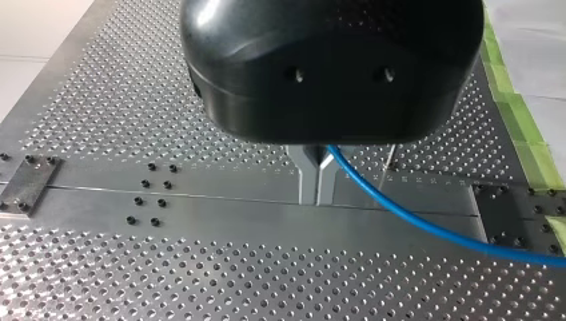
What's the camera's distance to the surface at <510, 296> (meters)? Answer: approx. 0.462 m
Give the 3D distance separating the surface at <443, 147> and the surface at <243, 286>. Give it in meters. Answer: approx. 0.365 m
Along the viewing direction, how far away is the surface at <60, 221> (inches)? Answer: approx. 20.2 in
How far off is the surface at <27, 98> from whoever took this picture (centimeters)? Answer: approx. 66.3 cm
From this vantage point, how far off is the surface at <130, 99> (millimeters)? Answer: approx. 669 mm
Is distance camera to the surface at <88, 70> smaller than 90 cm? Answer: yes
